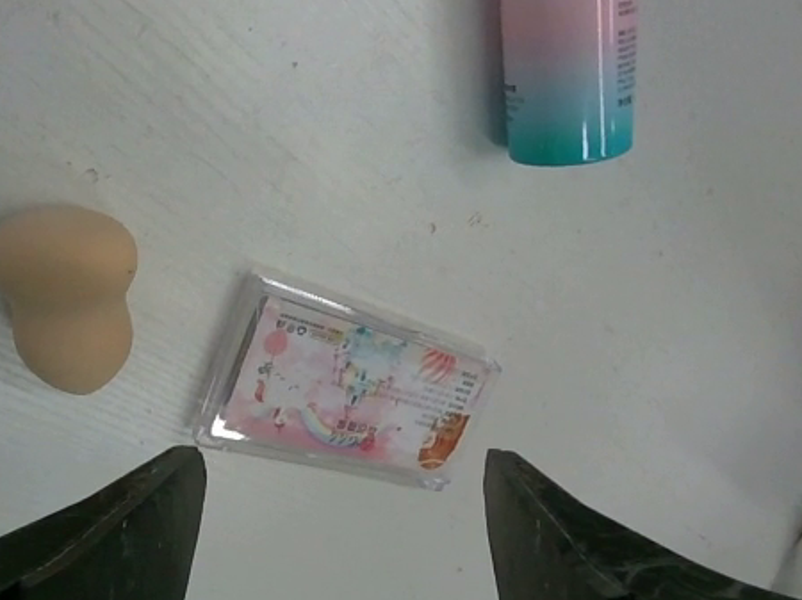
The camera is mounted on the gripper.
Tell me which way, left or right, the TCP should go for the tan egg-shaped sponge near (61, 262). Left
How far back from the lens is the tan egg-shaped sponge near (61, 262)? 18.1 cm
